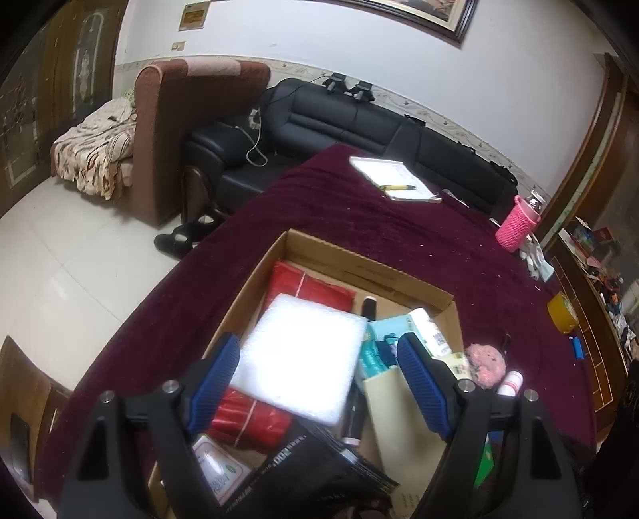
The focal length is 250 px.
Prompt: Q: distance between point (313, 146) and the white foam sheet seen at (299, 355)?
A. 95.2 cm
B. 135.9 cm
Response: B

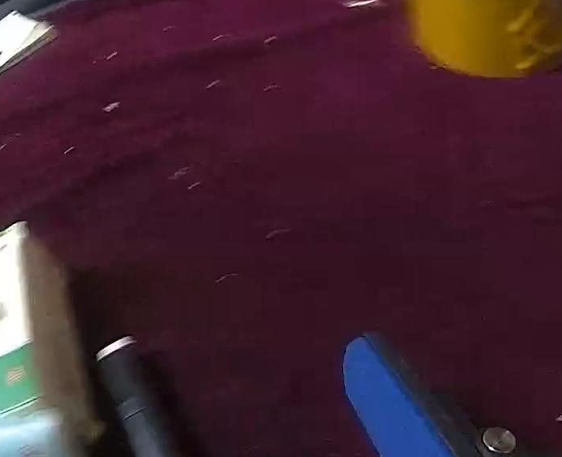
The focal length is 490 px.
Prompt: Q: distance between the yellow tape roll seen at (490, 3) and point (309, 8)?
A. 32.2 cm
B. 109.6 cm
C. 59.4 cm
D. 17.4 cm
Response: D

